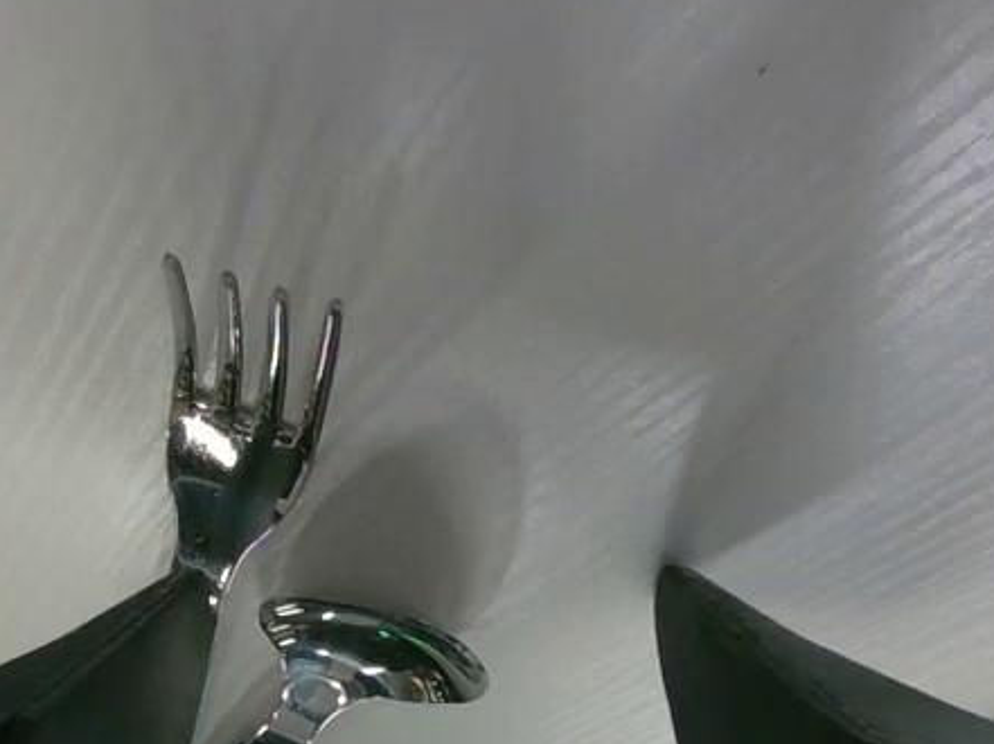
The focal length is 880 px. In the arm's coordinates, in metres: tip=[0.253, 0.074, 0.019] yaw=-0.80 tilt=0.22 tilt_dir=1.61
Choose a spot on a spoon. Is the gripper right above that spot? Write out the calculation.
Spoon: at (373, 659)
Going straight down, the gripper lands at: (437, 558)
Error right in the picture ≈ -0.011 m
Error up in the picture ≈ -0.021 m
Picture right, in the arm's axes = (cos(yaw), sin(yaw)) = (cos(-0.80), sin(-0.80)) = (0.697, -0.717)
Picture up, in the arm's axes = (-sin(yaw), cos(yaw)) = (0.717, 0.697)
Move = error right · picture right + error up · picture up = -0.011 · (0.697, -0.717) + (-0.021) · (0.717, 0.697) = (-0.023, -0.007) m
New position = tip + move = (0.253, 0.074) + (-0.023, -0.007) = (0.230, 0.067) m
Distance to move = √((-0.023)² + (-0.007)²) = 0.024 m
Lined up (within 0.02 m)? 0.024 ≥ 0.02, so no
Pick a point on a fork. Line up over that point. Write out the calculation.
Fork: at (233, 422)
Going straight down, the gripper lands at: (437, 558)
Error right in the picture ≈ -0.032 m
Error up in the picture ≈ 0.029 m
Picture right, in the arm's axes = (cos(yaw), sin(yaw)) = (cos(-0.80), sin(-0.80)) = (0.697, -0.717)
Picture up, in the arm's axes = (-sin(yaw), cos(yaw)) = (0.717, 0.697)
Move = error right · picture right + error up · picture up = -0.032 · (0.697, -0.717) + 0.029 · (0.717, 0.697) = (-0.002, 0.043) m
New position = tip + move = (0.253, 0.074) + (-0.002, 0.043) = (0.251, 0.117) m
Distance to move = √((-0.002)² + 0.043²) = 0.043 m
Already lined up (within 0.02 m)? 0.043 ≥ 0.02, so no
